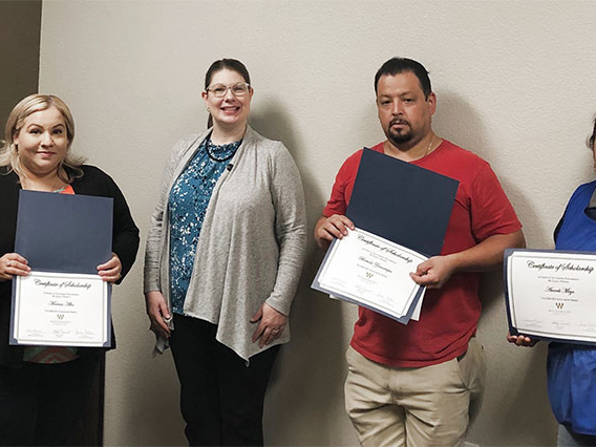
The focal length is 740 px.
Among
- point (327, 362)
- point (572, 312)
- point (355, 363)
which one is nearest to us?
point (572, 312)

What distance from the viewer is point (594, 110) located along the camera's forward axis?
7.11 feet

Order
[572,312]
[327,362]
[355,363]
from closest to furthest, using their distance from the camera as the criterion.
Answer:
1. [572,312]
2. [355,363]
3. [327,362]

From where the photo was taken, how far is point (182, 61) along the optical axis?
291 cm

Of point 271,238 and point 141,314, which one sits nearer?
point 271,238

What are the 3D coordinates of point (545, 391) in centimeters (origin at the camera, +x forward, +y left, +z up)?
(227, -72, -50)

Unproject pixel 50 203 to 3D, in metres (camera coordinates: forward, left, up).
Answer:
(1.99, 0.68, 0.06)

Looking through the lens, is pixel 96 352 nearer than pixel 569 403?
No

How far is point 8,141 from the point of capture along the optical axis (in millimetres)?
2144

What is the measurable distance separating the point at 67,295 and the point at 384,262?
87cm

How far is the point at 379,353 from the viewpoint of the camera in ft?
7.01

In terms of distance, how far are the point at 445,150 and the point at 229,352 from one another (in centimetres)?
91

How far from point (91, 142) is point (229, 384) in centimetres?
138

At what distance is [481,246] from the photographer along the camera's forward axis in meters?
2.06

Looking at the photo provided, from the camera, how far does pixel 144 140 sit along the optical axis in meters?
3.04

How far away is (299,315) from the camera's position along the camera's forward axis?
2679mm

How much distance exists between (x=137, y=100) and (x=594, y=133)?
182 cm

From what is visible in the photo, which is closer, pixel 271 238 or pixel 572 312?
pixel 572 312

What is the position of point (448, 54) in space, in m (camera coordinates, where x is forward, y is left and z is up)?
(2.37, -0.47, 0.53)

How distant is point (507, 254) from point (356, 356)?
0.56 m

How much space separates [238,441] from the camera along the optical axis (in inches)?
95.9

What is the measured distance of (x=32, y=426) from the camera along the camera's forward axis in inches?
85.0

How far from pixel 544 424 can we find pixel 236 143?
1255mm
